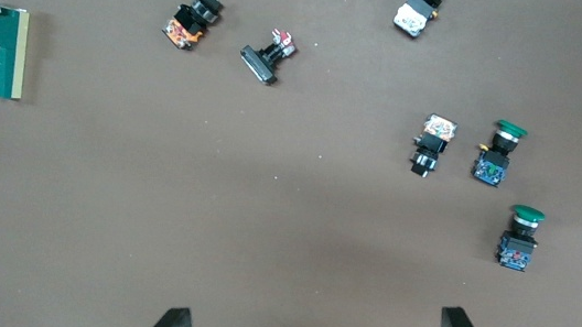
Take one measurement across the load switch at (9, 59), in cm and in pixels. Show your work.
True size: about 12.4 cm
Edges: (9, 7), (9, 99)
Apparent size = 99 - 7 = 92 px
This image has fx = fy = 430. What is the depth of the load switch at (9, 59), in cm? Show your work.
Distance from the camera = focal length * true size / apparent size = 430 * 12.4 / 92 = 58.0 cm
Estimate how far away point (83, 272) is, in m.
0.637
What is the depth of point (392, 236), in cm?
57.8
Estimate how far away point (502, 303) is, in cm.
57.4
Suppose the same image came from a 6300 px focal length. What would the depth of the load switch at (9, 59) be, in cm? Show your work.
Distance from the camera = focal length * true size / apparent size = 6300 * 12.4 / 92 = 849.1 cm
